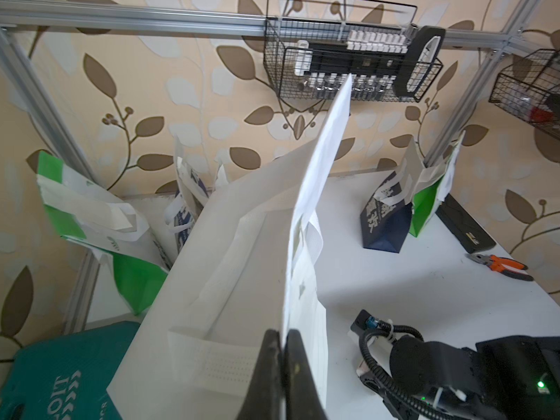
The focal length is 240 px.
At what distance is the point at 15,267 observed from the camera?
0.386 m

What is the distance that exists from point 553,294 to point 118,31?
1241mm

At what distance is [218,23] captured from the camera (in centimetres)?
48.3

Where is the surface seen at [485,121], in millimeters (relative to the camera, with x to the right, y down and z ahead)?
(686, -275, 770)

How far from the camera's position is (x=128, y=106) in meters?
0.563

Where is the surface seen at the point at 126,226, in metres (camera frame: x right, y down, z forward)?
(-0.293, 0.031, 0.451)

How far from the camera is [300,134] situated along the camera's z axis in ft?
2.405

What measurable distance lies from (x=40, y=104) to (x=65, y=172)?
0.167 m

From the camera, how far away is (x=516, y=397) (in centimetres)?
22.8

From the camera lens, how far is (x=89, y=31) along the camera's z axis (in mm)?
459

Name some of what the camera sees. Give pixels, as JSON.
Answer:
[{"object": "cream receipt", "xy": [306, 291]}, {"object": "plain white bag", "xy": [231, 254]}]

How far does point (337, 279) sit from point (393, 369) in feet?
1.028

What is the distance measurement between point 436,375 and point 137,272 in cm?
47.9

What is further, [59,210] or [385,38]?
[385,38]

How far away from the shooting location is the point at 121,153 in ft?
2.075

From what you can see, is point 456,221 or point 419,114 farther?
point 419,114

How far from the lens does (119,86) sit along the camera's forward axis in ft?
1.744

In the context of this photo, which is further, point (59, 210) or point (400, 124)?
point (400, 124)
